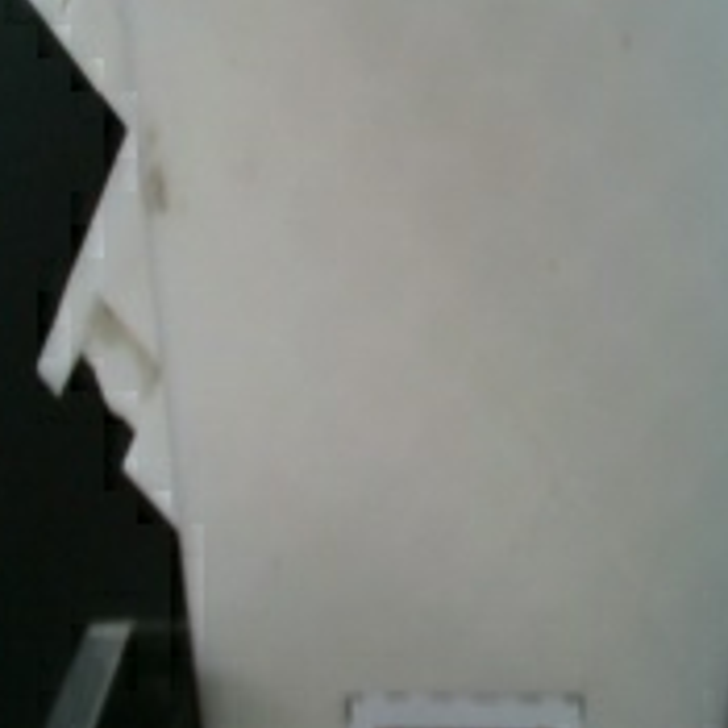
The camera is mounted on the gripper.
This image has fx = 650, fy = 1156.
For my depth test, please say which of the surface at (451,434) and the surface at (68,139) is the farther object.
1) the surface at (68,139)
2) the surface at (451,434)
1
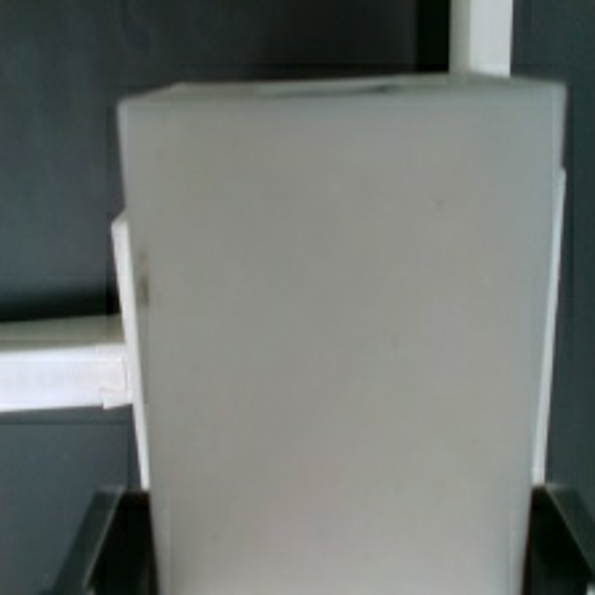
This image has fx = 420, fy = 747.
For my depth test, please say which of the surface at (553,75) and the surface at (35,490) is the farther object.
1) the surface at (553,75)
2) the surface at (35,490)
2
